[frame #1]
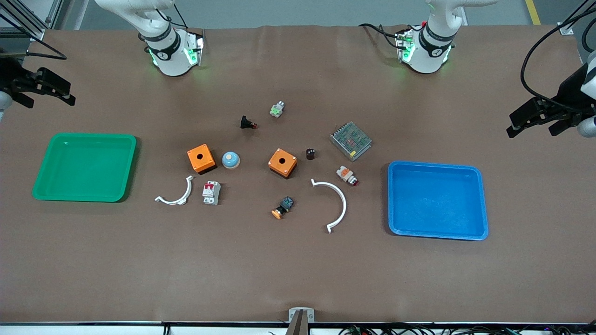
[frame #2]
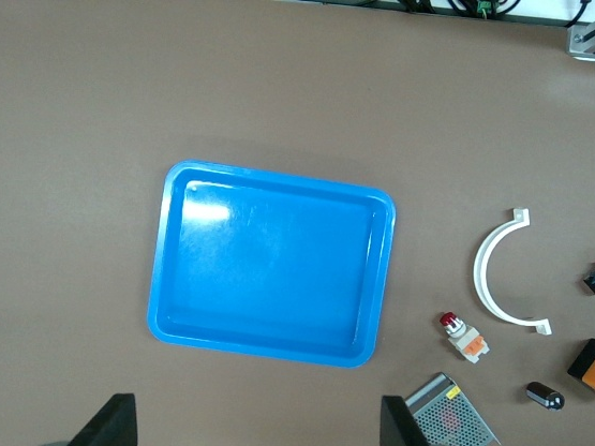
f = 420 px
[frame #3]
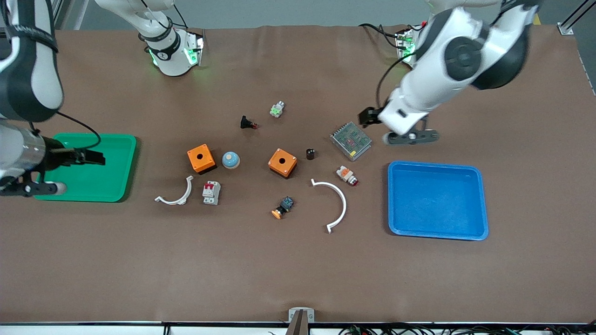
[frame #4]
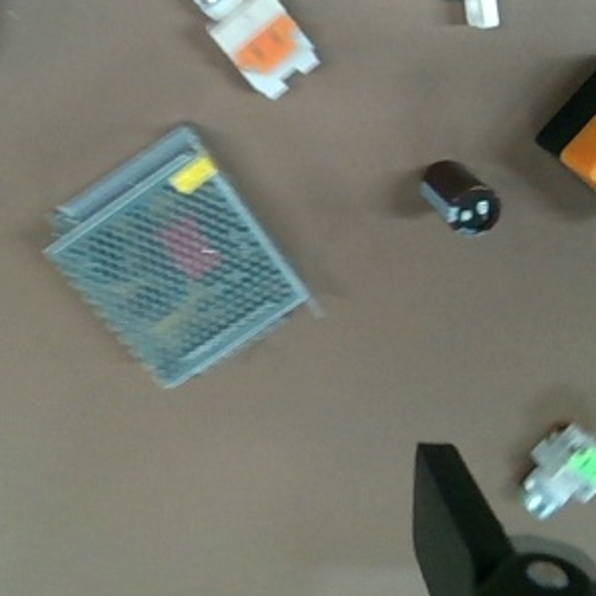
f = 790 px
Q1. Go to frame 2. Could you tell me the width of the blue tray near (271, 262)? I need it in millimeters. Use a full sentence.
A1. The real width of the blue tray near (271, 262) is roughly 332 millimetres.

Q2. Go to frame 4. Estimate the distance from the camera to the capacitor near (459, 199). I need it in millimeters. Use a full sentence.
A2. The range from the camera to the capacitor near (459, 199) is 419 millimetres.

